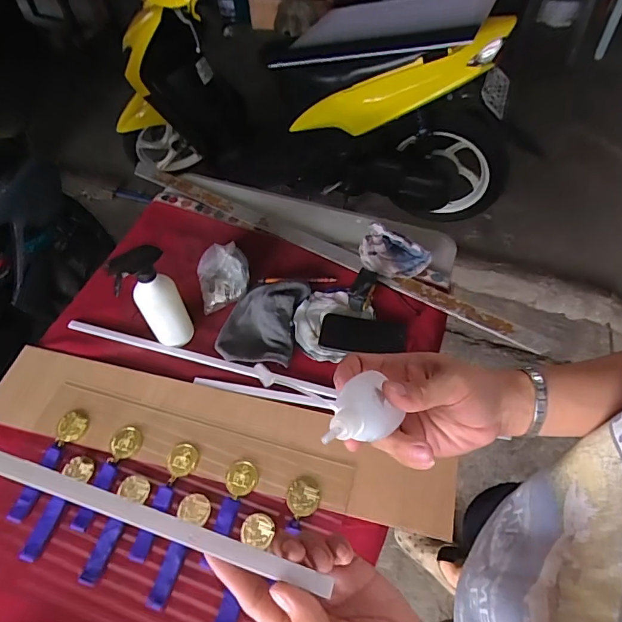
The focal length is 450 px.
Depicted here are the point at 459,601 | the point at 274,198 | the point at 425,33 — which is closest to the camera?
the point at 459,601

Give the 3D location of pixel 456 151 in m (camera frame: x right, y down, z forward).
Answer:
(0.542, -0.593, 1.667)

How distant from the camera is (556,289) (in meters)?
1.711

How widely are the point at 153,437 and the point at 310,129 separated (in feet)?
4.048

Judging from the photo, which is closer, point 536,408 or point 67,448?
point 536,408

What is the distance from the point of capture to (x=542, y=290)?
5.639 ft

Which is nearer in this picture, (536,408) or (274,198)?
(536,408)

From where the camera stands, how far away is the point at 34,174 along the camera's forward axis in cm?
128.4

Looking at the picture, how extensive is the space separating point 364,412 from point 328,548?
0.328ft

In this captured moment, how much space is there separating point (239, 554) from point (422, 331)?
62.2cm

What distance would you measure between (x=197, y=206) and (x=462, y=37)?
2.778 feet

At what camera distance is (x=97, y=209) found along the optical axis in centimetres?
215.7

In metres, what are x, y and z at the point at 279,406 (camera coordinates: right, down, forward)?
(-0.054, 0.162, 0.758)

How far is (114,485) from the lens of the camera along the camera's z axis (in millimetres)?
711

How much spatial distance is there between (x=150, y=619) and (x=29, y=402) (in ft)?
1.356

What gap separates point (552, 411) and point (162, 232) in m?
0.867

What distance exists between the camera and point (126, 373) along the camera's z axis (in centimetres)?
80.6

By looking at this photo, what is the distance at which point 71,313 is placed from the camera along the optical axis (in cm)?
86.2

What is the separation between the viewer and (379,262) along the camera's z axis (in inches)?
35.86

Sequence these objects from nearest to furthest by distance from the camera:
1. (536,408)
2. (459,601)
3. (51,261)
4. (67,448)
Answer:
(536,408)
(459,601)
(67,448)
(51,261)

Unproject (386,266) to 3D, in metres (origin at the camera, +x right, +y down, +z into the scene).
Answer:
(0.152, -0.090, 0.905)

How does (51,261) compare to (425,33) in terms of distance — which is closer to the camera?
(425,33)

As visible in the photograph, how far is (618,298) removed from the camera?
1685 millimetres
